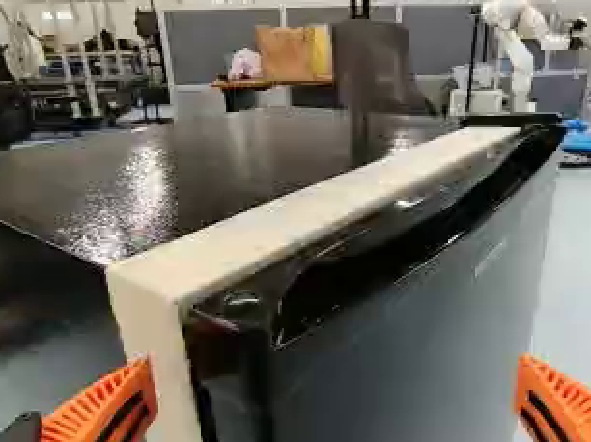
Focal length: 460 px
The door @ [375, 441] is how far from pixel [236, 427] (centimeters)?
10.0 cm
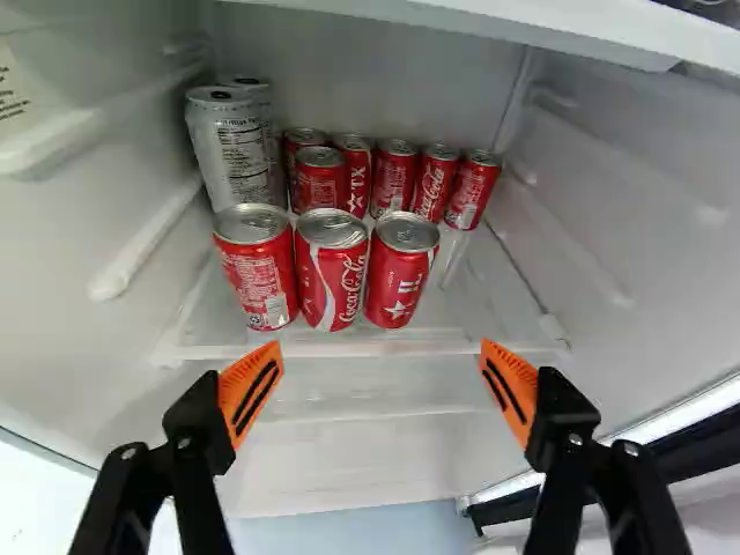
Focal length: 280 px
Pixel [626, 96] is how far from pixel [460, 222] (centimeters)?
21.8 cm
